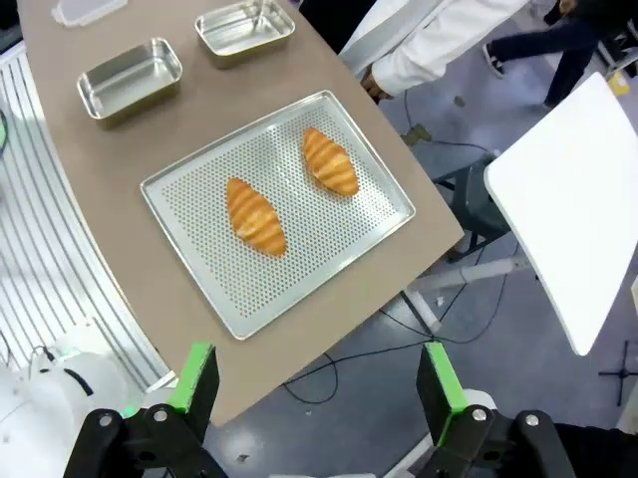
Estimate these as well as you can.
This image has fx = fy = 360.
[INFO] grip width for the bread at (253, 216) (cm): 7.1
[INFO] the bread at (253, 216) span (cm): 12.9
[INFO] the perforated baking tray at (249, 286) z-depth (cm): 57.2
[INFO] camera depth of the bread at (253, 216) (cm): 54.9
